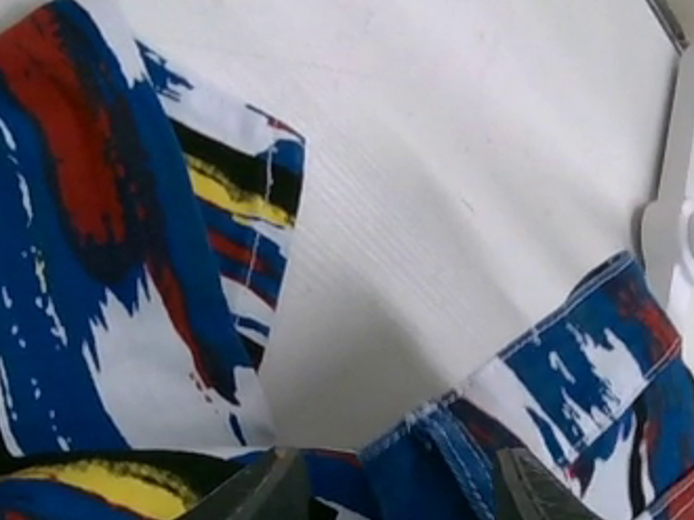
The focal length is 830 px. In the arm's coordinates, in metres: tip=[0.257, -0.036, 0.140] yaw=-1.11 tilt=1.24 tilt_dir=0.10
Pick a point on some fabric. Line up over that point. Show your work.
Fabric: pixel (13, 316)
Going straight down, the gripper lands at: (133, 487)
Error right in the image ≈ -0.027 m
Error up in the image ≈ 0.047 m
Image right, in the arm's axes = (cos(yaw), sin(yaw)) = (cos(-1.11), sin(-1.11)) = (0.445, -0.896)
Image up, in the arm's axes = (-sin(yaw), cos(yaw)) = (0.896, 0.445)
Move = error right × image right + error up × image up = -0.027 × (0.445, -0.896) + 0.047 × (0.896, 0.445) = (0.030, 0.045) m
Goal = tip + move = (0.257, -0.036) + (0.030, 0.045) = (0.287, 0.009) m
Length of the move = √(0.030² + 0.045²) = 0.054 m
Lined up already (within 0.02 m)? 0.054 ≥ 0.02, so no
